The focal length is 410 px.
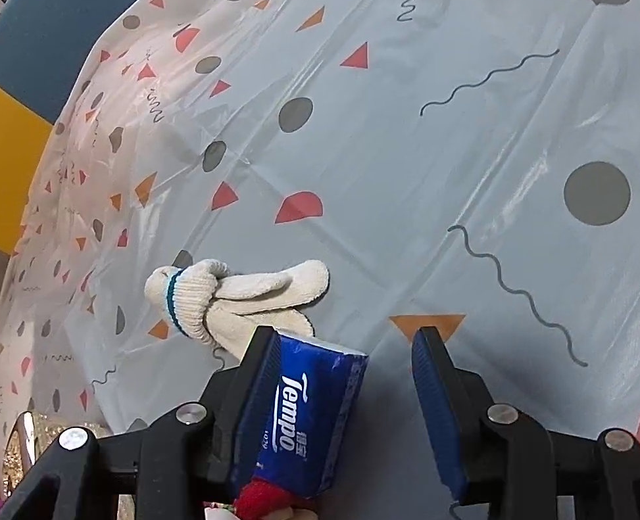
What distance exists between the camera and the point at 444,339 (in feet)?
0.561

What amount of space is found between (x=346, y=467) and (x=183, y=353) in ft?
0.522

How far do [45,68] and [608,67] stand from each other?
97.1 centimetres

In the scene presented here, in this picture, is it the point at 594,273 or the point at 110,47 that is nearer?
the point at 594,273

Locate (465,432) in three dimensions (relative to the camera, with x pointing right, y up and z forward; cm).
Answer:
(2.9, -3.6, 7.4)

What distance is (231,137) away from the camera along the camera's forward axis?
1.077 ft

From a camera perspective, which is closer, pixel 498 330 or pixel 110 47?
pixel 498 330

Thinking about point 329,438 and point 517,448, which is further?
point 329,438

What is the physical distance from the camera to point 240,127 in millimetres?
324

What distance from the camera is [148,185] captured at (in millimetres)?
357

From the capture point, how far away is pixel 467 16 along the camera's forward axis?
0.214 m

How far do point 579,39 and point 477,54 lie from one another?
63mm

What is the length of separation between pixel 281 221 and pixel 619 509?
0.237 m

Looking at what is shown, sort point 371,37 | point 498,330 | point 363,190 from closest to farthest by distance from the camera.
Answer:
point 498,330 → point 363,190 → point 371,37

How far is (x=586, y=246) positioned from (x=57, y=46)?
38.13 inches

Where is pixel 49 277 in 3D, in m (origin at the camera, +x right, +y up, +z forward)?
(-0.491, -0.041, 0.614)

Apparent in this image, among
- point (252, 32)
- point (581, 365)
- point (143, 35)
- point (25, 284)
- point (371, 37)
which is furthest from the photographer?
point (25, 284)

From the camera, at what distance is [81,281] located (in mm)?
467

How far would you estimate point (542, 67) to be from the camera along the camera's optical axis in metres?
0.174

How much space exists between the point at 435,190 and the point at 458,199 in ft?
0.046

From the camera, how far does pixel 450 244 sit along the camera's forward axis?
183mm

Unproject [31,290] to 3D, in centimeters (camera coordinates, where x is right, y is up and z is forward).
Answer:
(-55.6, -7.0, 63.4)

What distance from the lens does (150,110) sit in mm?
380
